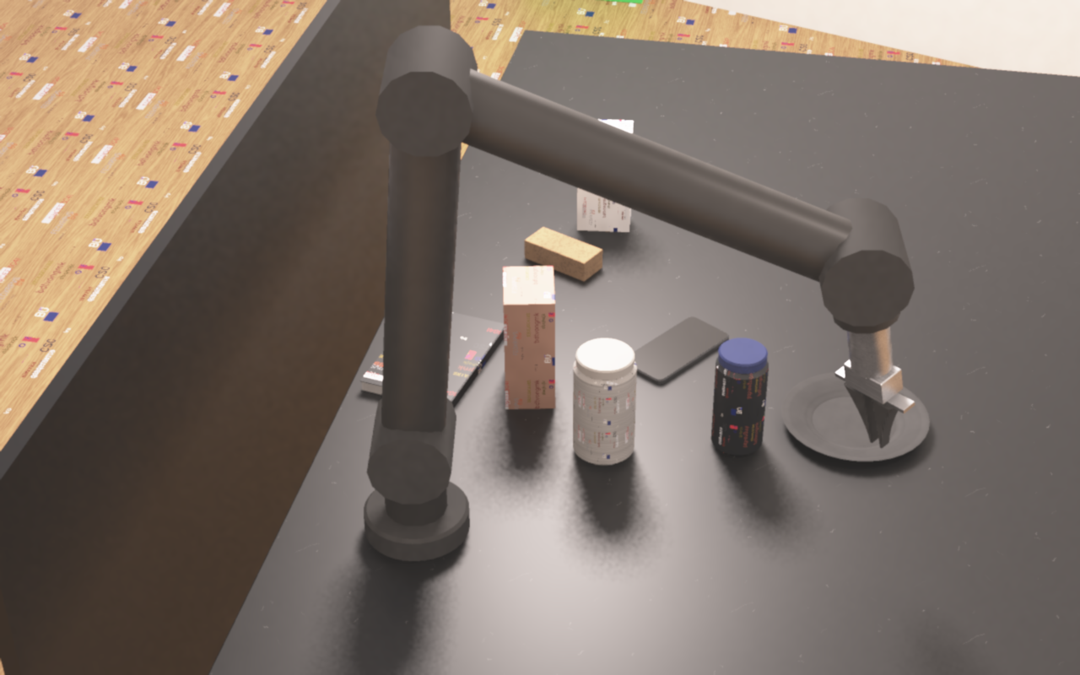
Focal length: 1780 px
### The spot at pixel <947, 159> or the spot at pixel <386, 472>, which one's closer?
spot at pixel <386, 472>

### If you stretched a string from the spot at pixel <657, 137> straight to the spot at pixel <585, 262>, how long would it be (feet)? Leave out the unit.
1.5

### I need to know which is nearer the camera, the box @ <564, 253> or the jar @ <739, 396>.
jar

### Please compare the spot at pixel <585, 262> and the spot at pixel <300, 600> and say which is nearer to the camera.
spot at pixel <300, 600>

